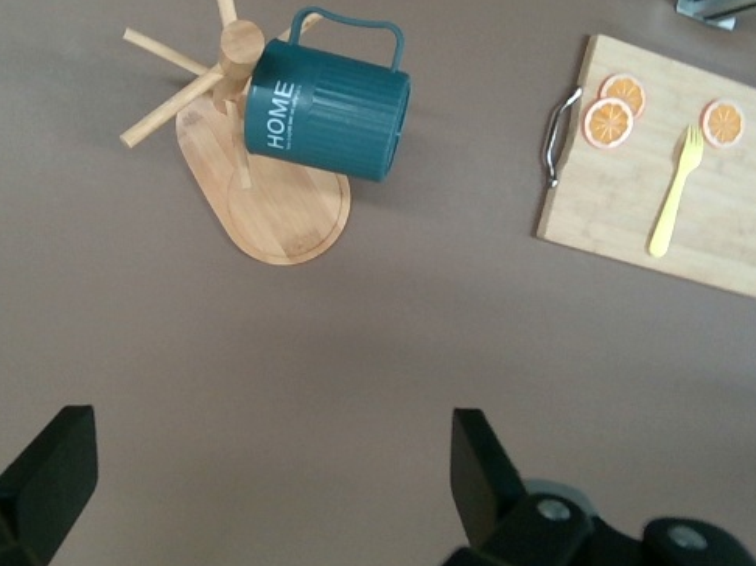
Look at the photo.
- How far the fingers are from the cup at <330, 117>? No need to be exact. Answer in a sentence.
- The separation between the fingertips and the cup at <330, 117> measures 255 millimetres.
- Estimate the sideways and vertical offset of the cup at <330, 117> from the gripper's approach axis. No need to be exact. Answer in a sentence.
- The in-plane displacement from the gripper axis to the cup at <330, 117> amounts to 22 millimetres to the right and 106 millimetres up.
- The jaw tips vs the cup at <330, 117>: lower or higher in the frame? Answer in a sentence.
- The jaw tips are lower in the frame.
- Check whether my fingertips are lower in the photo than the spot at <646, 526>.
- No.
